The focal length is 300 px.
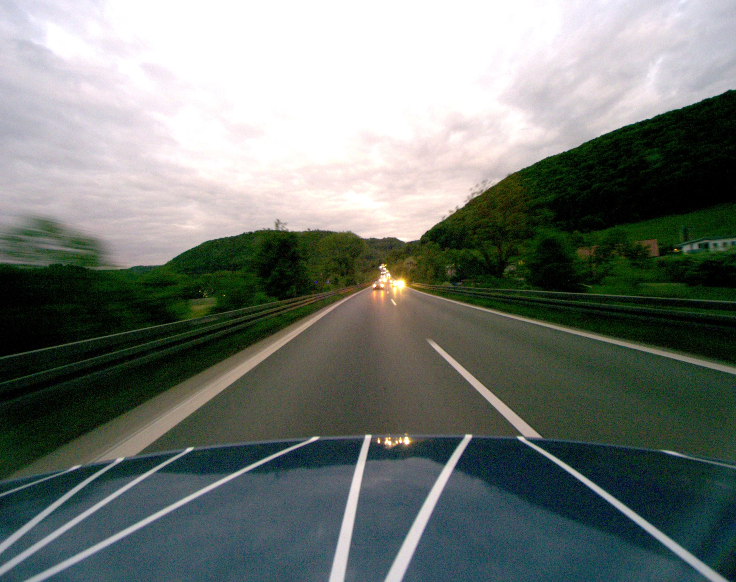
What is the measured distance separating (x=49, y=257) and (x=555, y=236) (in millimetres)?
26091

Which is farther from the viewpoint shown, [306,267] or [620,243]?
[620,243]

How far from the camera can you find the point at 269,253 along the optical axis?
32.3 metres

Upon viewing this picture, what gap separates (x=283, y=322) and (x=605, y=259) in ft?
288

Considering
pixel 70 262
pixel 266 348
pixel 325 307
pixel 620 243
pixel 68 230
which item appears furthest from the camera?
pixel 620 243

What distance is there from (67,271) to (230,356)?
858 centimetres

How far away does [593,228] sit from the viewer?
78162 millimetres

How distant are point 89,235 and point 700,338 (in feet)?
55.9

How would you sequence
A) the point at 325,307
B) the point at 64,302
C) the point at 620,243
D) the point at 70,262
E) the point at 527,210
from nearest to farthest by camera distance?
the point at 70,262 → the point at 64,302 → the point at 325,307 → the point at 527,210 → the point at 620,243

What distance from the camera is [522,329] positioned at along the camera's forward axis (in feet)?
31.0

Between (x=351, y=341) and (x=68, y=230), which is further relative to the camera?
(x=68, y=230)

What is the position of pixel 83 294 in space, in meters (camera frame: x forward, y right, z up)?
(11.27, -10.76, -0.13)

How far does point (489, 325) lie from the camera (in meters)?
10.5

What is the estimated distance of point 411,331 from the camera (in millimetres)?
9933

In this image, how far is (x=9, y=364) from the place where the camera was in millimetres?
9702

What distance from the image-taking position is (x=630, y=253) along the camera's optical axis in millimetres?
69165

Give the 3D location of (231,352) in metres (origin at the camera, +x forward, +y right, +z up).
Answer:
(6.91, -3.17, -1.41)

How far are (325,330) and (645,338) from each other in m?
8.66

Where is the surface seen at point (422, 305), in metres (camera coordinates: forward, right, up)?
(19.23, 3.52, -0.94)

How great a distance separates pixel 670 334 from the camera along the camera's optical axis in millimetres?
6371

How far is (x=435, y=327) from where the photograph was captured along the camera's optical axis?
10.6 meters

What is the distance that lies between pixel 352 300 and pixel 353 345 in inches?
731

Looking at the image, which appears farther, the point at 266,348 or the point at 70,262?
the point at 70,262
